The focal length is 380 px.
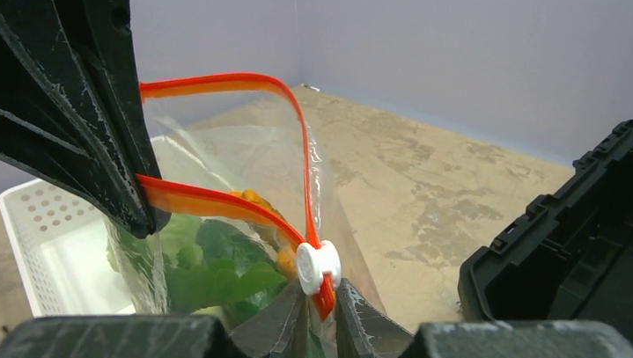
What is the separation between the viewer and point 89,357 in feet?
0.113

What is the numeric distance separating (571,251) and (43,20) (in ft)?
1.482

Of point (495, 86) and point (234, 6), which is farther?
point (234, 6)

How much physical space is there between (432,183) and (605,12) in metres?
0.310

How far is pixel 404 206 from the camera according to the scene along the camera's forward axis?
1.714ft

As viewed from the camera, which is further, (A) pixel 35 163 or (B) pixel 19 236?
(B) pixel 19 236

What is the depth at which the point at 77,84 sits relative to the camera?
0.128m

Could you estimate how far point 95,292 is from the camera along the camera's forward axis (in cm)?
42.6

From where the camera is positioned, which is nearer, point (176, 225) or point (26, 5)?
point (26, 5)

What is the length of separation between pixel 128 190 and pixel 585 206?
401mm

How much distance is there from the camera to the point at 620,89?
0.500 meters

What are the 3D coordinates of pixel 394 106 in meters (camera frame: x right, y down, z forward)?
(0.165, -0.152, 0.799)

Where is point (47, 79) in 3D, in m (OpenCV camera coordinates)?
(-0.085, -0.031, 0.121)

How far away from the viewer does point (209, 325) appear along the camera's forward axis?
0.118 feet

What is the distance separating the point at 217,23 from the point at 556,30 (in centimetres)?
60.9

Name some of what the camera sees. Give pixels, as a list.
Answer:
- zipper [209, 79]

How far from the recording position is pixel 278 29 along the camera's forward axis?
88.8cm

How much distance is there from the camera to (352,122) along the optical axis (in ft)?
2.485
